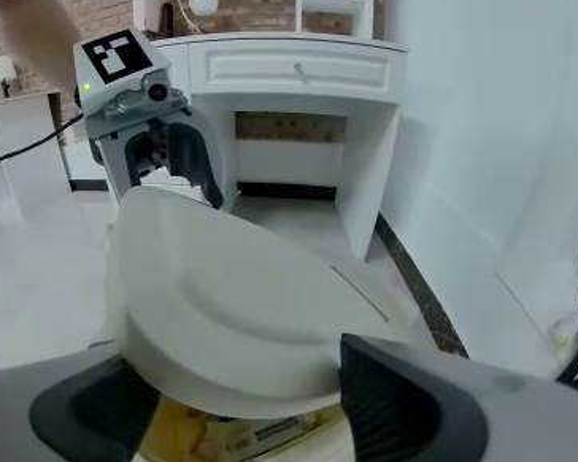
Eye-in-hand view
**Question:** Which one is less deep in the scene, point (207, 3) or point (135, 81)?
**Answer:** Point (135, 81)

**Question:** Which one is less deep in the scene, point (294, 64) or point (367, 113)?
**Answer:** Point (294, 64)

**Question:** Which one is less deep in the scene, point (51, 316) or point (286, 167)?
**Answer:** Point (51, 316)

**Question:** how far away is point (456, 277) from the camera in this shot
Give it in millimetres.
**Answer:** About 607 mm

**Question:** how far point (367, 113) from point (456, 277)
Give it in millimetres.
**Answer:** About 652 mm

